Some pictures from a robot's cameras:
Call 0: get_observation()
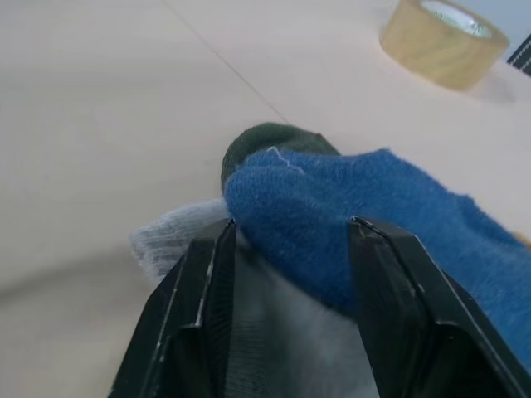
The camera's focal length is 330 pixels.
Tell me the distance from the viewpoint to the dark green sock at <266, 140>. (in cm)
15.8 cm.

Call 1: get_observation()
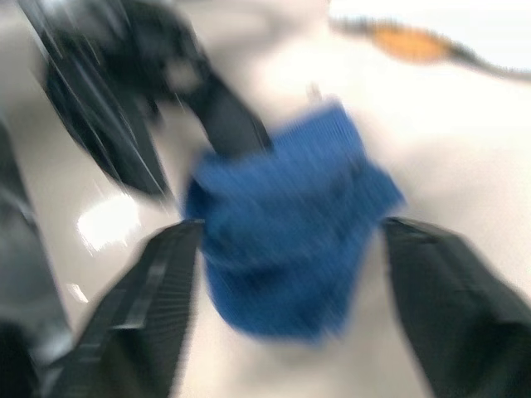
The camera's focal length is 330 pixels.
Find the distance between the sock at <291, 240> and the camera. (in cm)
14.1 cm.

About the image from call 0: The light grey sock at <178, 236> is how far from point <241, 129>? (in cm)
9.2 cm.

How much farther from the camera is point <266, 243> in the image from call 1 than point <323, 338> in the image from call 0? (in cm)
5.0 cm.

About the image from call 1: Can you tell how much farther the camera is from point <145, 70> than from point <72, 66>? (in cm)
3.0 cm.

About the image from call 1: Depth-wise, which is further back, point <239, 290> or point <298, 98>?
Point <298, 98>.

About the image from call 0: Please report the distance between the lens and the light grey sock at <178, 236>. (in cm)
9.5 cm.

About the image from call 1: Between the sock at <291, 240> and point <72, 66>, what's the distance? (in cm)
11.4 cm.

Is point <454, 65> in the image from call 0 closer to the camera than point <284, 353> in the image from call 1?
No.

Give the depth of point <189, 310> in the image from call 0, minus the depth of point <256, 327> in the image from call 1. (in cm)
-7.4 cm.

